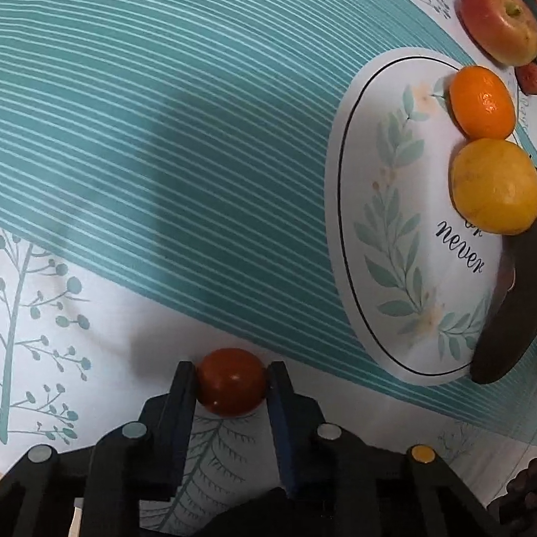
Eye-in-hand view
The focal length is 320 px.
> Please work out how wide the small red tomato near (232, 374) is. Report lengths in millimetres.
23 mm
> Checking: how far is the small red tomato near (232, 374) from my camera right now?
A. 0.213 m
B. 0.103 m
B
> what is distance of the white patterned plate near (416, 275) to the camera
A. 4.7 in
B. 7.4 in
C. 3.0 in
A
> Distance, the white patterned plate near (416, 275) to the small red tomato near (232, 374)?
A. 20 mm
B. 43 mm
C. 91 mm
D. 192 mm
C
